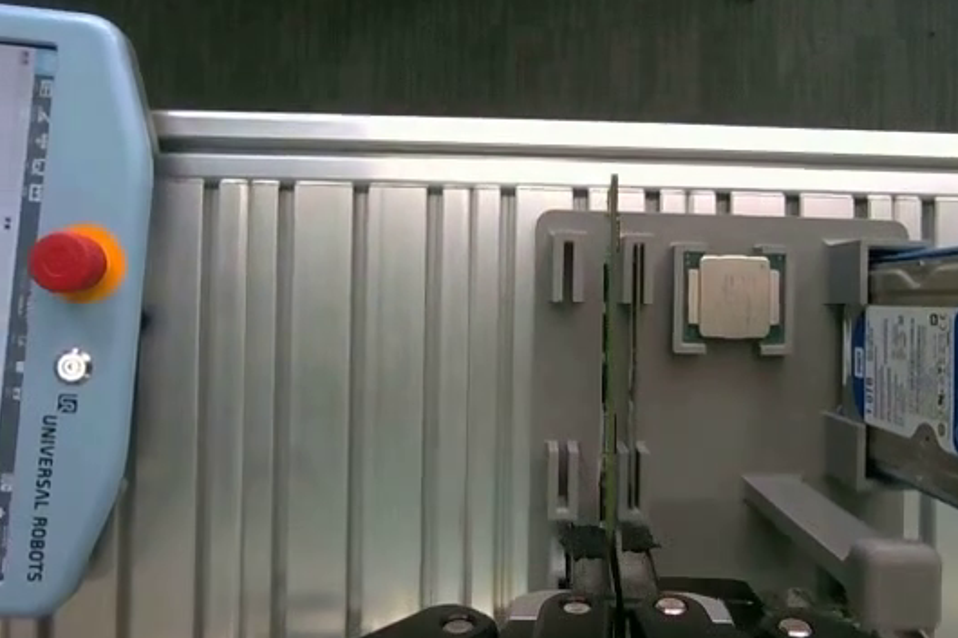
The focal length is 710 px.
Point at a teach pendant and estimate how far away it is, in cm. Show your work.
Location: (58, 309)
Endpoints: (74, 13), (74, 590)
Span in the image = 590 - 13 = 577 px
True span ≈ 28.3 cm
Depth = focal length · true span / span in the image = 710 · 28.3 / 577 = 34.8 cm
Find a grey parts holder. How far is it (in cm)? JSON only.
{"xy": [718, 465], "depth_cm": 38.6}
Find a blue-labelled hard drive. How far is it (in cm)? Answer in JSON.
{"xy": [942, 382], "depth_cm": 29.4}
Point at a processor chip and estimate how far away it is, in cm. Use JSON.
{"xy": [729, 297], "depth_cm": 37.6}
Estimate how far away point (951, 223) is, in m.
0.406
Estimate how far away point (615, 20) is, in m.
1.254
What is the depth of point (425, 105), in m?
1.221
